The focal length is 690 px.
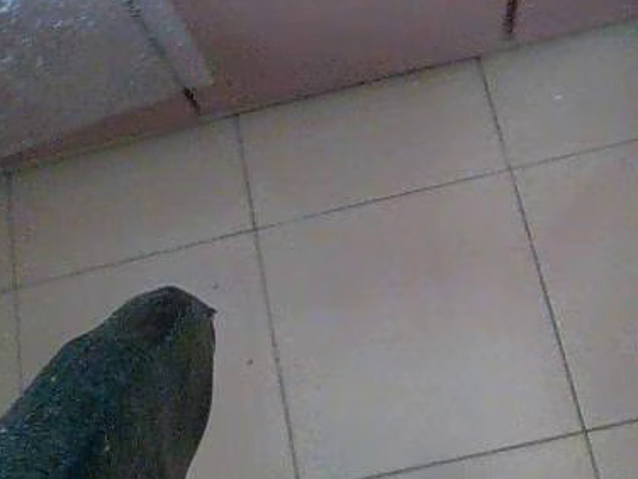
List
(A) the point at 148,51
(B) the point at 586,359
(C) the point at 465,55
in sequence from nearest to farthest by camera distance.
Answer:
(A) the point at 148,51
(B) the point at 586,359
(C) the point at 465,55

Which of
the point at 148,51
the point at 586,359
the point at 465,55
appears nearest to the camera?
the point at 148,51

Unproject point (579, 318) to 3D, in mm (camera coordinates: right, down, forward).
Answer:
(284, 85, 713)

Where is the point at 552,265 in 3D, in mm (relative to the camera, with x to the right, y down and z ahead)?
(261, 29, 738)

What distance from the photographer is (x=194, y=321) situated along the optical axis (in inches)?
3.75

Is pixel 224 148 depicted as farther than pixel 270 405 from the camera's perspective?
Yes

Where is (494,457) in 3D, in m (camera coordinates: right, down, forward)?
(0.182, 0.226, 0.675)

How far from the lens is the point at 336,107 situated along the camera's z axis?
33.21 inches

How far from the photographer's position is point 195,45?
64.1 cm

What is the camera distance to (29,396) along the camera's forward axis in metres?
0.071

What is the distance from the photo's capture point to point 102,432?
6.6 centimetres

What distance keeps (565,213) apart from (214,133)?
43.2 centimetres

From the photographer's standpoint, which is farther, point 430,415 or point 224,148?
point 224,148

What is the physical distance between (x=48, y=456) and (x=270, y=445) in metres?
0.682

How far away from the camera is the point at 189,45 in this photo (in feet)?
2.090

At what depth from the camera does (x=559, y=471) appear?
26.00 inches

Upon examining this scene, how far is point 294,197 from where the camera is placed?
81.4 cm

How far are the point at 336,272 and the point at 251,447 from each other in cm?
21.4

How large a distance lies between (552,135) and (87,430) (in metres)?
0.799

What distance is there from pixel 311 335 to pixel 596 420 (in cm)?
31.9

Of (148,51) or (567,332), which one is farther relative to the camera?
(567,332)

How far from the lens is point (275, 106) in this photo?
2.795ft

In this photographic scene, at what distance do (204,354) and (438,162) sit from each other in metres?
0.729
